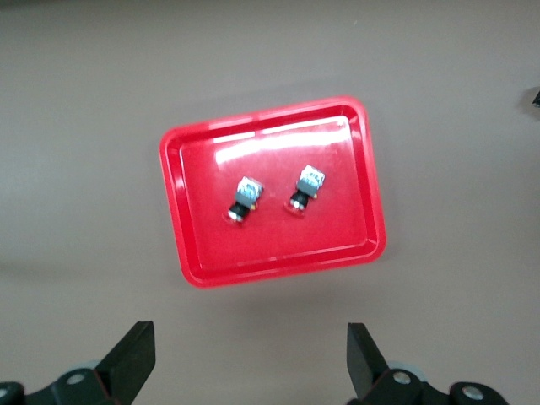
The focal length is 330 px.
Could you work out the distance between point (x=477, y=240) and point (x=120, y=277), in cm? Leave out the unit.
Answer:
60.8
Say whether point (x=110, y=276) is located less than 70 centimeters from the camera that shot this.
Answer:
Yep.
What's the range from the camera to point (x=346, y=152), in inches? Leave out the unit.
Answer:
21.0
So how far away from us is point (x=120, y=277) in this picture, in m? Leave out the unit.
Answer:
0.567
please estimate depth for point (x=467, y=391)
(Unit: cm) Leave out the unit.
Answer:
9.7
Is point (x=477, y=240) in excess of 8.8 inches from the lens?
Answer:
Yep.
